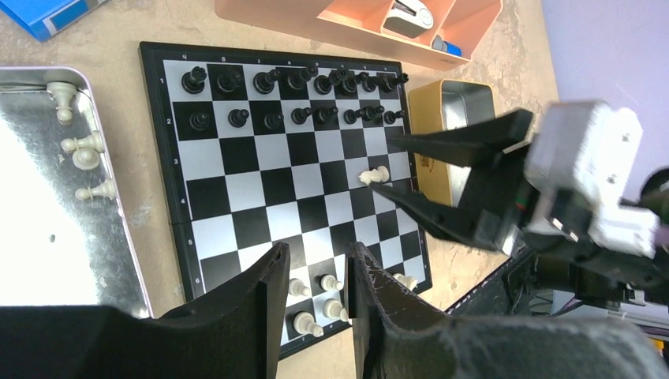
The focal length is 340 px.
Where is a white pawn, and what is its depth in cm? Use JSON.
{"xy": [305, 325], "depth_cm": 31.3}
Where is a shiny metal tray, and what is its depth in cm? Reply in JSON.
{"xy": [68, 258], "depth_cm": 23.5}
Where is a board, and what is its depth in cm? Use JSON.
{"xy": [263, 185], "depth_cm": 30.5}
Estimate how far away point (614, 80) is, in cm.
64.9
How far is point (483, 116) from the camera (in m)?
0.480
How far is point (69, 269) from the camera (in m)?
0.235
